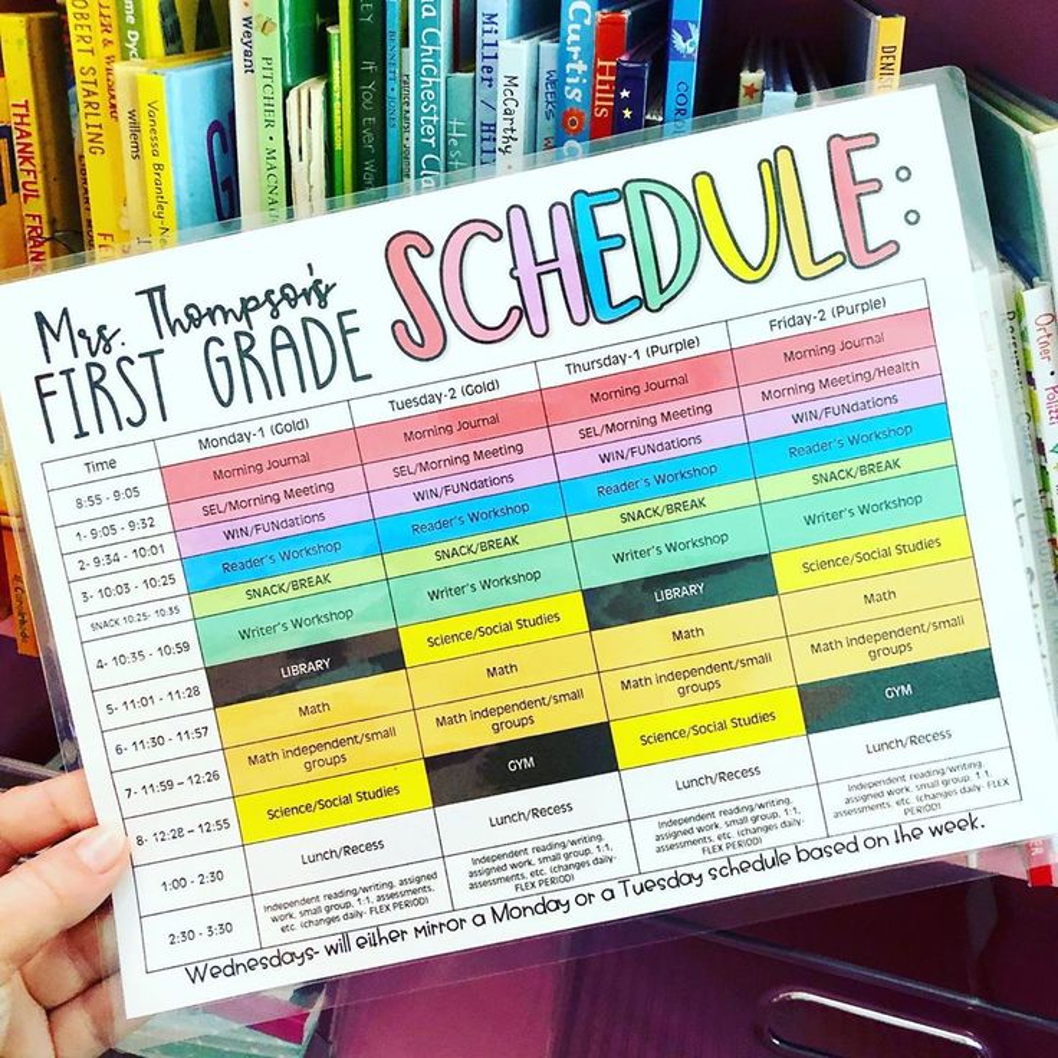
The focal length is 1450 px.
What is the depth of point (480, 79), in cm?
67.1
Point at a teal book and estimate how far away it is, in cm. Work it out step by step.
Location: (201, 143)
Opposite edges: (197, 63), (206, 223)
Size in the image = √((206 − 197)² + (223 − 63)²) = 160 px
Actual size ≈ 7.6 cm
Distance = focal length × actual size ÷ size in the image = 1450 × 7.6 ÷ 160 = 68.9 cm
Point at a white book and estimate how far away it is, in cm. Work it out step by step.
Location: (516, 99)
Opposite edges: (509, 171), (523, 35)
Size in the image = √((523 − 509)² + (171 − 35)²) = 137 px
Actual size ≈ 6.3 cm
Distance = focal length × actual size ÷ size in the image = 1450 × 6.3 ÷ 137 = 66.7 cm
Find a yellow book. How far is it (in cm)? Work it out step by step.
Location: (132, 148)
Opposite edges: (125, 62), (140, 245)
Size in the image = √((140 − 125)² + (245 − 62)²) = 184 px
Actual size ≈ 8.7 cm
Distance = focal length × actual size ÷ size in the image = 1450 × 8.7 ÷ 184 = 68.6 cm
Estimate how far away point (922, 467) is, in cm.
64.7
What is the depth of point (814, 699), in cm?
65.7
